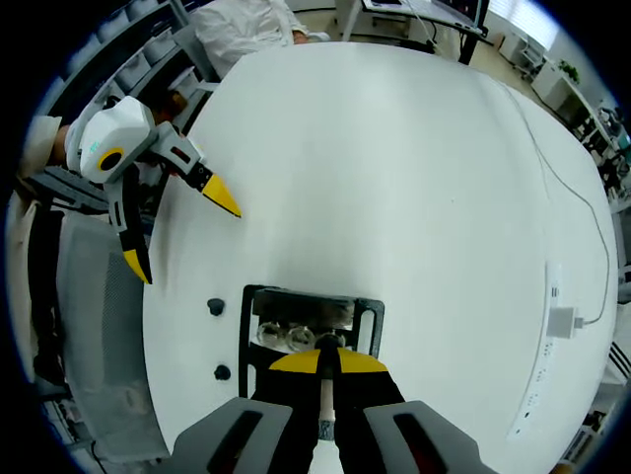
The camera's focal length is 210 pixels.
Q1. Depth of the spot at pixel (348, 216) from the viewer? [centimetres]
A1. 20.3cm

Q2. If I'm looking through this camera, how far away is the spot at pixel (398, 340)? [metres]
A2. 0.179m

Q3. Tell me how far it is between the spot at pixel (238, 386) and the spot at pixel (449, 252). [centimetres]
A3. 26.7cm

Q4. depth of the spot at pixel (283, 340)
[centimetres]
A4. 14.0cm

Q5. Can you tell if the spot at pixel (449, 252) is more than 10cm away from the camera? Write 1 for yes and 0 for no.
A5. 1

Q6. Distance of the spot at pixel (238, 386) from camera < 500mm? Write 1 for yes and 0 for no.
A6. 1

